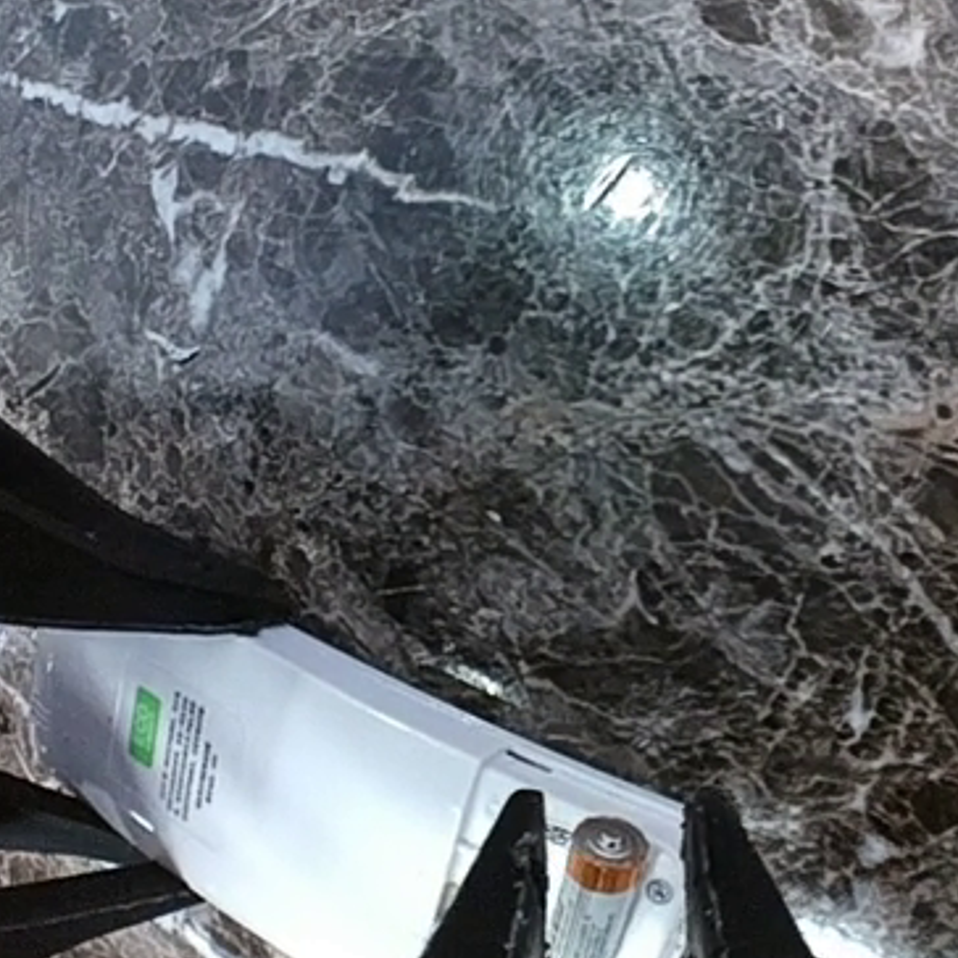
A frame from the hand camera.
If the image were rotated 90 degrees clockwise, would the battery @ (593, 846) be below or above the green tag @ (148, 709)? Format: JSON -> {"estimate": "below"}
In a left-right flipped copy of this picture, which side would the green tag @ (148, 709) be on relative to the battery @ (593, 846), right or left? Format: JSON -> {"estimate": "right"}
